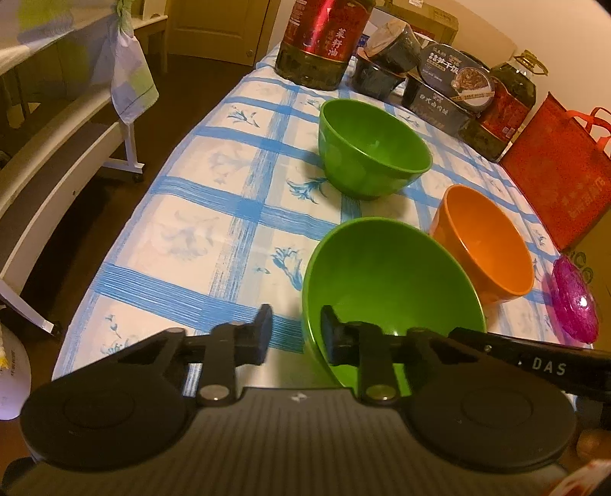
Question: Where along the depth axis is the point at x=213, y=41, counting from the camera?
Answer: 155.3 cm

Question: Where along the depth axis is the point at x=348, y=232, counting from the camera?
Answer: 19.5 cm

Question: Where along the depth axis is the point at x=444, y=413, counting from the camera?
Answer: 4.8 cm

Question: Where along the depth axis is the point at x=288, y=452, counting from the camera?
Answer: 4.3 cm

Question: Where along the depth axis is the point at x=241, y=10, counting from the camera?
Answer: 137.7 cm

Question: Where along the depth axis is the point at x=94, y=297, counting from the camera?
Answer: 18.2 cm

